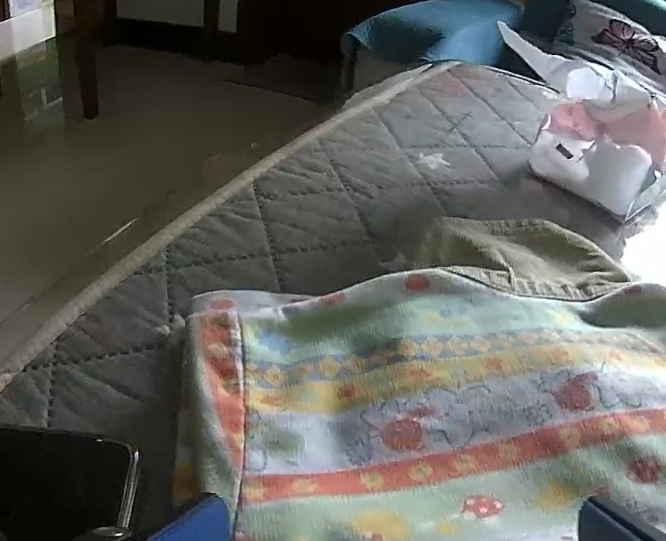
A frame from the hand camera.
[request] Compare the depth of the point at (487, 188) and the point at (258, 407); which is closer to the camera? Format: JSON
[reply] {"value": "point at (258, 407)"}
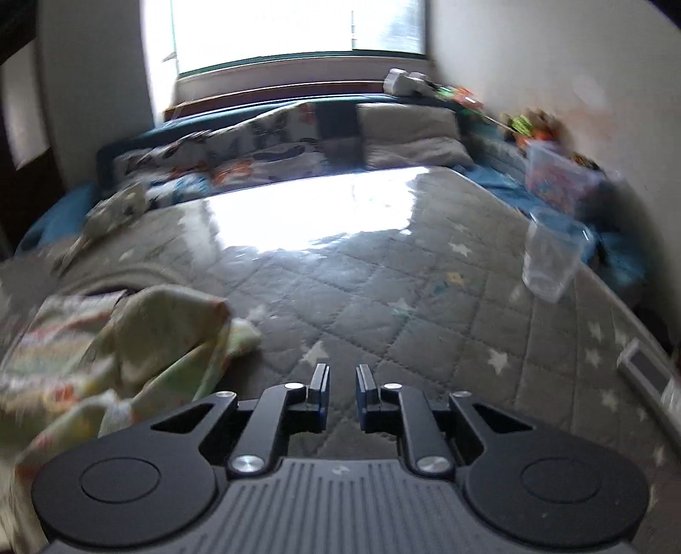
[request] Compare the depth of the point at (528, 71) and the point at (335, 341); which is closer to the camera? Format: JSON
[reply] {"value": "point at (335, 341)"}
